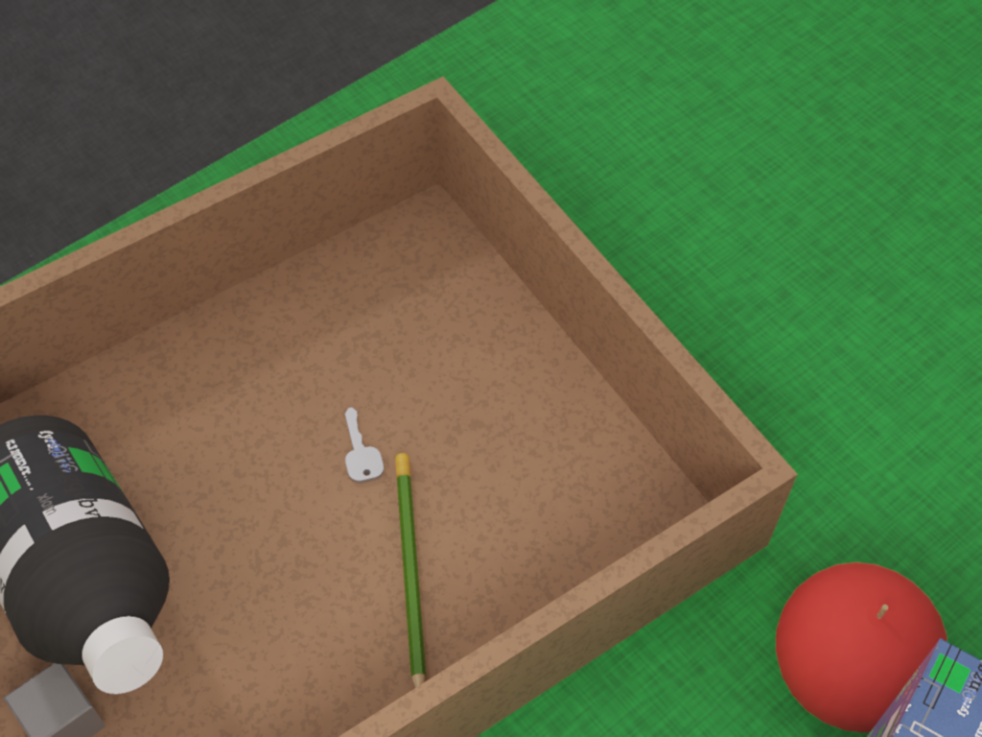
Input: How far is the key located at (362, 455) from me, looking through this camera in centimeters?
Output: 72.7 cm
Input: Of the surface at (894, 392) and the surface at (236, 137), which has the smaller depth?
Output: the surface at (894, 392)
Input: which is nearer, the bottle located at (76, 557) or the pencil located at (410, 570)
Output: the bottle
Input: the depth at the cube located at (54, 705) in centimeters?
Output: 62.6 cm
